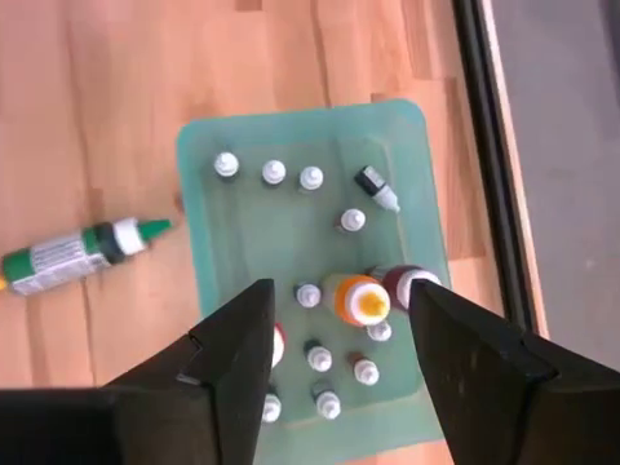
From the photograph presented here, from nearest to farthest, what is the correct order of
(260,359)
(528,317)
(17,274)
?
(260,359)
(17,274)
(528,317)

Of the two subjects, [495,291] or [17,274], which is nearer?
[17,274]

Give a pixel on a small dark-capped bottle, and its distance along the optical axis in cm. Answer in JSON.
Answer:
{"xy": [376, 187], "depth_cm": 36.1}

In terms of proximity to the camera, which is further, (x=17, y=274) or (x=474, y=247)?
(x=474, y=247)

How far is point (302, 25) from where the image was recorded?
38.1 centimetres

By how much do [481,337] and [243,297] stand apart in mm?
49

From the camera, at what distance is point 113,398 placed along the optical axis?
0.035m

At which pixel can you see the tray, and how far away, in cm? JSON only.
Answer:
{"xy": [289, 221], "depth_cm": 36.6}

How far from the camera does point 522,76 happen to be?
1388 mm

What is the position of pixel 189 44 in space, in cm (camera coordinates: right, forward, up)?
(-10.5, 36.4, 16.3)

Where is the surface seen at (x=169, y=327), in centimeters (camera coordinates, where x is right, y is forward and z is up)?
(-11.4, 34.5, -7.8)

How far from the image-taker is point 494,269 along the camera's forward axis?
1.282 feet

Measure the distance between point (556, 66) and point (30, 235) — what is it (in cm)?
161.8

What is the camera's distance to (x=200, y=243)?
35.4 centimetres

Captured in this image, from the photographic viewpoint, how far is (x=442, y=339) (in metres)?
0.092

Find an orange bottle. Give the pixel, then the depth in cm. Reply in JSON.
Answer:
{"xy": [359, 300], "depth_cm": 27.1}

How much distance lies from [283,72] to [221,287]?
0.196 metres

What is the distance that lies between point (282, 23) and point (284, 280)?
0.230m

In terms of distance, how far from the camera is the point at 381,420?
0.365 m

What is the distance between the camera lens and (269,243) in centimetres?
36.2
